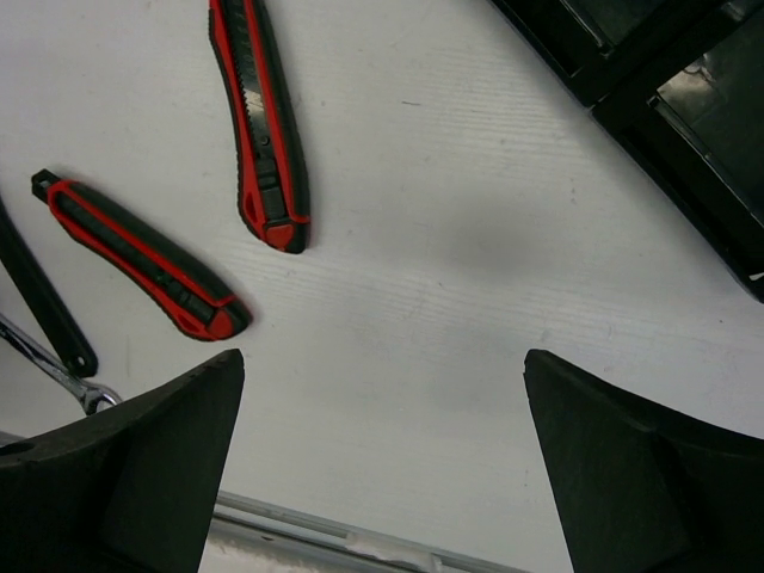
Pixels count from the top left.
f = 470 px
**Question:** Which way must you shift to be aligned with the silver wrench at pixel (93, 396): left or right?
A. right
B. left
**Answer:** B. left

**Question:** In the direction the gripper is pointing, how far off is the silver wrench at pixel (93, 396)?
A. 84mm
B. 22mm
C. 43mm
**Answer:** A. 84mm

